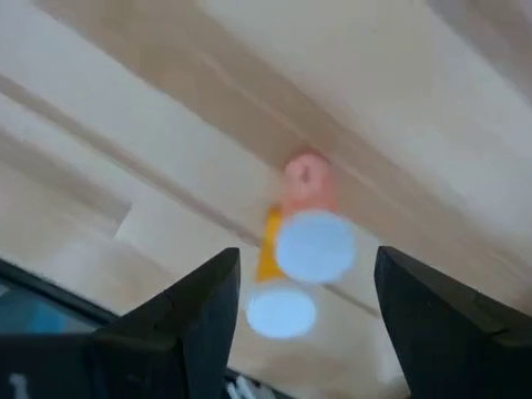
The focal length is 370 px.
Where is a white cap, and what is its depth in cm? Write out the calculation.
Location: (314, 238)
Edges: (276, 246), (354, 246)
Size in pixels = 354 − 276 = 78 px
Real size ≈ 2.9 cm
Depth = focal length × real size / size in pixels = 370 × 2.9 / 78 = 13.8 cm
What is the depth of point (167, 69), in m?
0.164
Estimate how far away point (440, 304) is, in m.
0.073
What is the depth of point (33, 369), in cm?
3.8
